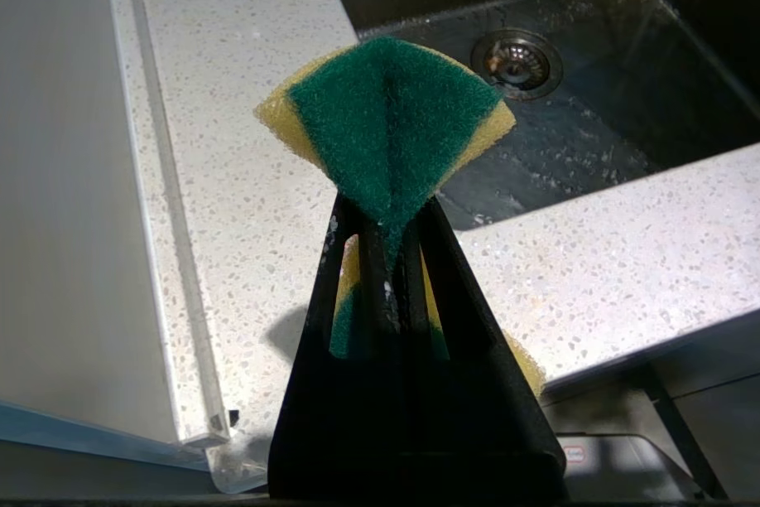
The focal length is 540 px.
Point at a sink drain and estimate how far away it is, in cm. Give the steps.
Location: (518, 65)
Opposite edges: (484, 36), (553, 90)
Span in pixels = sqrt((553 - 484)^2 + (90 - 36)^2) = 88 px
True span ≈ 11.7 cm
Depth = focal length * true span / span in pixels = 540 * 11.7 / 88 = 71.8 cm
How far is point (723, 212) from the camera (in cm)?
33.9
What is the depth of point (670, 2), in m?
0.73
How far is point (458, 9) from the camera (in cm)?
73.0
